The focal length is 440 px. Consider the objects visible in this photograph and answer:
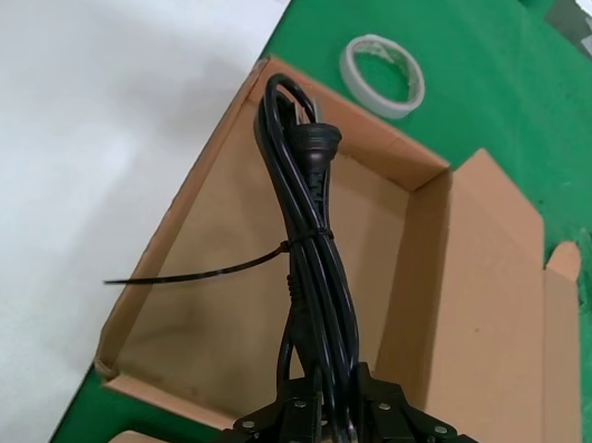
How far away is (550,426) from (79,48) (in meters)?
0.486

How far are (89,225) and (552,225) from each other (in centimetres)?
46.1

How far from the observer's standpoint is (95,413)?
9.53 inches

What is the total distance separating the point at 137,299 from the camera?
25.6 centimetres

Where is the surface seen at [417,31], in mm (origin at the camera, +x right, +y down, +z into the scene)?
(141, -221, 495)

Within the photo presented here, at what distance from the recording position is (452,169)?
0.363 meters

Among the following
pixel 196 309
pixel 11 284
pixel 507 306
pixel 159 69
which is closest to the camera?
pixel 11 284

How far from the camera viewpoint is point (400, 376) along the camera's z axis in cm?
30.0

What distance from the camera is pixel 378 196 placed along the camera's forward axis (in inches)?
15.11

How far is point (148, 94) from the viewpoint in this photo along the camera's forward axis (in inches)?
12.68

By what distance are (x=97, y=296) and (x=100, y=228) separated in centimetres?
4.2

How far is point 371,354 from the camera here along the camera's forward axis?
327mm

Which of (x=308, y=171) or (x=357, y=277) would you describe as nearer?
(x=308, y=171)

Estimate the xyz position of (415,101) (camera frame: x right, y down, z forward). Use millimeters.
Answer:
(119, -120, 429)

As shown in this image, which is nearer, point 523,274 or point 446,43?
point 523,274

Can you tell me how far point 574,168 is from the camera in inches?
21.15

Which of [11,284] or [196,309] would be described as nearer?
[11,284]

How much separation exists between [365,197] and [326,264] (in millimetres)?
235

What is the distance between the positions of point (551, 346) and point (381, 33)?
36.2 centimetres

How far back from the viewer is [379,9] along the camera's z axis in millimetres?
480

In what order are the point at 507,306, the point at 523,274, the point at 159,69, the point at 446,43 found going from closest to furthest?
the point at 159,69
the point at 507,306
the point at 523,274
the point at 446,43

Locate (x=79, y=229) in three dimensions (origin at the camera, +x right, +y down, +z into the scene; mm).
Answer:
(-131, 5, 270)
